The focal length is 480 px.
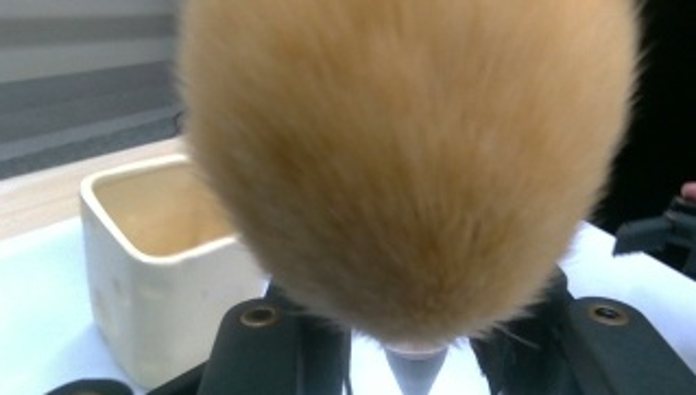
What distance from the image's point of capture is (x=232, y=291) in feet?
0.859

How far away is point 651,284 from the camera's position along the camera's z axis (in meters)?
0.493

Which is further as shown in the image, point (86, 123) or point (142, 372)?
point (86, 123)

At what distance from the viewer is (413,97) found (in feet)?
0.164

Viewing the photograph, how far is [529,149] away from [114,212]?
266mm

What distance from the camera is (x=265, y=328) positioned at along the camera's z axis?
0.241 ft

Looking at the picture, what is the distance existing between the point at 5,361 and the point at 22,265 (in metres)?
0.078

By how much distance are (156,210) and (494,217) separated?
0.272m

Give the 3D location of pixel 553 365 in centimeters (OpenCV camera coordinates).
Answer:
(3.5, 2.9, 7.9)

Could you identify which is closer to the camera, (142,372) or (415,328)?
(415,328)

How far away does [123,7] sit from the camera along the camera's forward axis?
1.468 meters

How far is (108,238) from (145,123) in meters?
1.723

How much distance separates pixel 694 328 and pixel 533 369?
19.25 inches

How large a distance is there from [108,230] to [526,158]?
0.218 m

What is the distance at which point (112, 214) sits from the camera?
0.270m

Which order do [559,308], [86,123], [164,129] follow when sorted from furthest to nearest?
[164,129] > [86,123] > [559,308]

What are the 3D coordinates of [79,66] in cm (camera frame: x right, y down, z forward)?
(-81.2, -39.6, 146.1)

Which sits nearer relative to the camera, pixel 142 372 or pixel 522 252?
pixel 522 252

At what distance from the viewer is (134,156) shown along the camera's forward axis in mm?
497

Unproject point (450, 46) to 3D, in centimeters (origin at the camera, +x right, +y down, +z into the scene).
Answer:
(1.1, -1.6, 4.9)

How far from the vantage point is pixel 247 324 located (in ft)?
0.245

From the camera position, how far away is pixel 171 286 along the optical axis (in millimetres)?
225

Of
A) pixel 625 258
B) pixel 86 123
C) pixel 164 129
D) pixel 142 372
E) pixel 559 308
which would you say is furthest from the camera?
pixel 164 129
